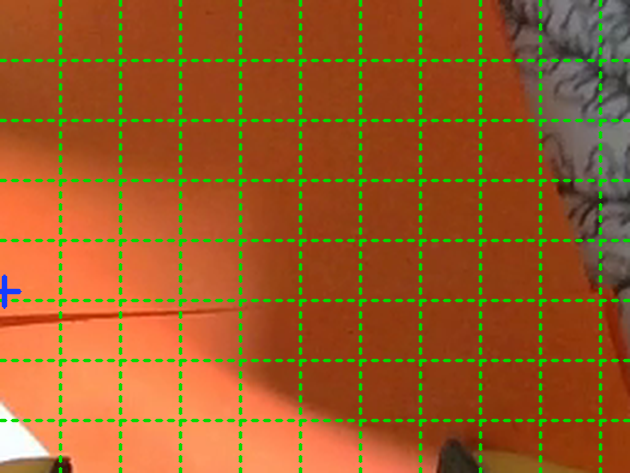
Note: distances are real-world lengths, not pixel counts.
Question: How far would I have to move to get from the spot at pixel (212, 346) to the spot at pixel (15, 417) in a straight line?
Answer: 42 millimeters

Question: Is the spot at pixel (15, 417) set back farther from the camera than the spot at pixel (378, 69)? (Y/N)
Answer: Y

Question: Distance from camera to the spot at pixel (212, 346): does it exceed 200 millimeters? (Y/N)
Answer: N

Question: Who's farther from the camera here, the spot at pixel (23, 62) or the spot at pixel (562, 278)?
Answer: the spot at pixel (23, 62)

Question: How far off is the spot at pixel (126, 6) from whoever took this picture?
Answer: 100 millimeters

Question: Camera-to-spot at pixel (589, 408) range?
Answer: 87 millimeters

